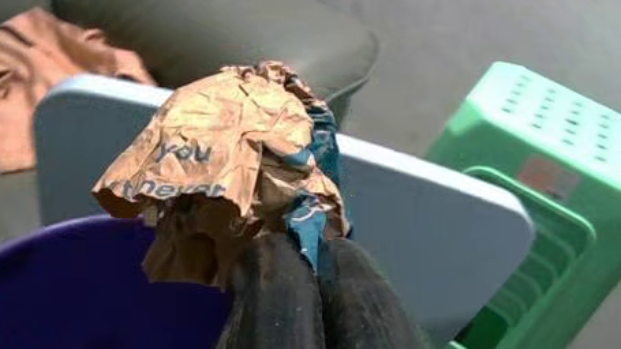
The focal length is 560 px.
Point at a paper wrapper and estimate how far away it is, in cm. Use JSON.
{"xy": [219, 164], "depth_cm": 10.9}
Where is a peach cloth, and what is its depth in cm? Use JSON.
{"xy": [34, 51], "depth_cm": 73.8}
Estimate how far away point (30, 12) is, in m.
0.805
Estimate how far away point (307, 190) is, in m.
0.116
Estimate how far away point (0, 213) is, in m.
0.532
